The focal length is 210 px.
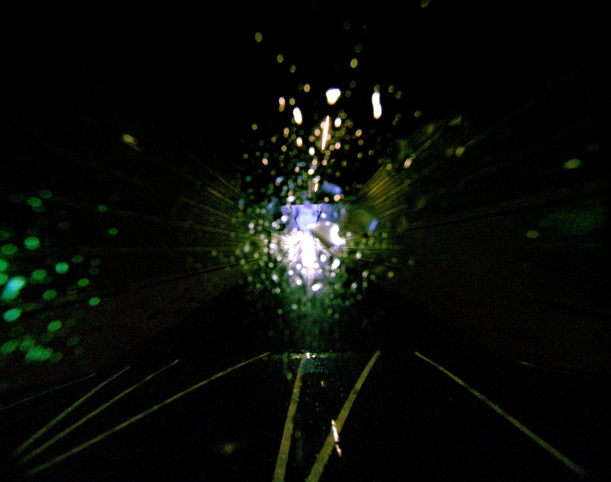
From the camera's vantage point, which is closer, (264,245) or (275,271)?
(275,271)

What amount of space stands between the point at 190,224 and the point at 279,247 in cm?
1420

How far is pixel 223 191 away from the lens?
6456 millimetres

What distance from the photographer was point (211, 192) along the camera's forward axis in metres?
5.59

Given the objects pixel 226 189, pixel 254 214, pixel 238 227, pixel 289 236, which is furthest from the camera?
pixel 289 236

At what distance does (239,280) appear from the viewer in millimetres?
7823

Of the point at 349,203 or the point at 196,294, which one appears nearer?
the point at 196,294

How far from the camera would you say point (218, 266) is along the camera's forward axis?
6.07 meters

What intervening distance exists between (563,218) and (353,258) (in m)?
9.19

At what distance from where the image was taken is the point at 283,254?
841 inches

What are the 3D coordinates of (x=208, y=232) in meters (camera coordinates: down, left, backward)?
(-0.28, 2.50, -5.48)

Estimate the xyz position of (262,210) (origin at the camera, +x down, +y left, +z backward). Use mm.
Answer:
(-1779, 2461, -11804)

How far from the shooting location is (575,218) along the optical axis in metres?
1.85

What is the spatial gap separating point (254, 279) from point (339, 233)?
340 inches

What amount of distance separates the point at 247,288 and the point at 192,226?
339 cm

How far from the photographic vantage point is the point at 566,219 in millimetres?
1911

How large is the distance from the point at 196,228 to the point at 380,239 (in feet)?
17.1

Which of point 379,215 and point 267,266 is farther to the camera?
point 267,266

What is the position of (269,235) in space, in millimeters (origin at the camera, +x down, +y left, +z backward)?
(-523, 2602, -14816)

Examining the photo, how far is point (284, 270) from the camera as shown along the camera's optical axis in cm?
1164

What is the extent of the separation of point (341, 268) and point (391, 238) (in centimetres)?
604

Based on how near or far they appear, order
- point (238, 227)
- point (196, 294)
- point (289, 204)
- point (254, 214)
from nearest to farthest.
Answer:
point (196, 294)
point (238, 227)
point (254, 214)
point (289, 204)

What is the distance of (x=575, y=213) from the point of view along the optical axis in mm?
1844
